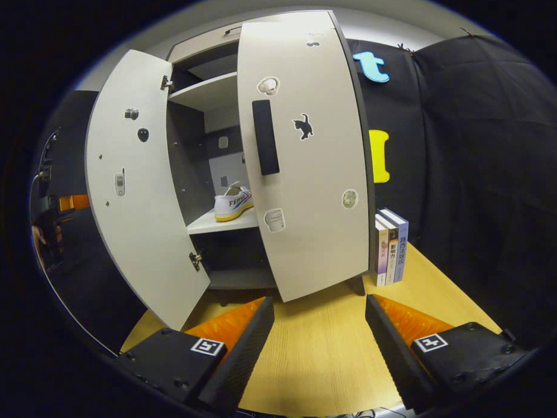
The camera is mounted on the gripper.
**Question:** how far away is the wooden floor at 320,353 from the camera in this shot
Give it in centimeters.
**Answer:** The depth is 33.9 centimeters.

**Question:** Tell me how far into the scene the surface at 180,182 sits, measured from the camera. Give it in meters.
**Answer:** Approximately 0.516 meters.

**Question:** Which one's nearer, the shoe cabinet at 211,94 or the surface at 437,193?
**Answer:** The shoe cabinet at 211,94, I think.

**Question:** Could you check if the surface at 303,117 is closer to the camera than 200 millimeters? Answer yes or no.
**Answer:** no

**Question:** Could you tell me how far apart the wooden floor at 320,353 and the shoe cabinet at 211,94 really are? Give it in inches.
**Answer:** I get 35.7 inches.

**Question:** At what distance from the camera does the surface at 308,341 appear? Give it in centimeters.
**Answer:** Its depth is about 38.6 centimeters.

